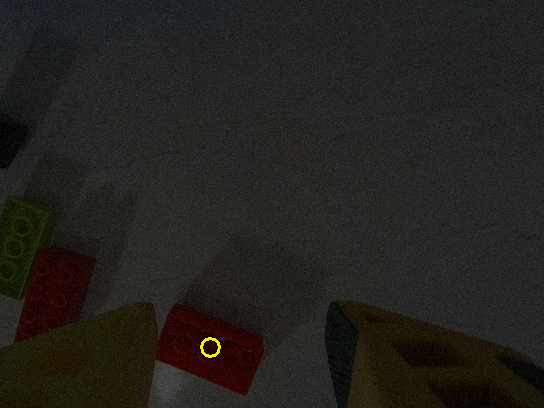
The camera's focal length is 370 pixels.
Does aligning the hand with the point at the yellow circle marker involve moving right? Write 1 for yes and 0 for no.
0
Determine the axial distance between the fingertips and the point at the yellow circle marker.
About 9.5 centimetres.
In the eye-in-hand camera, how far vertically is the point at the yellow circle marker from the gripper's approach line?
Down 12.4 centimetres.
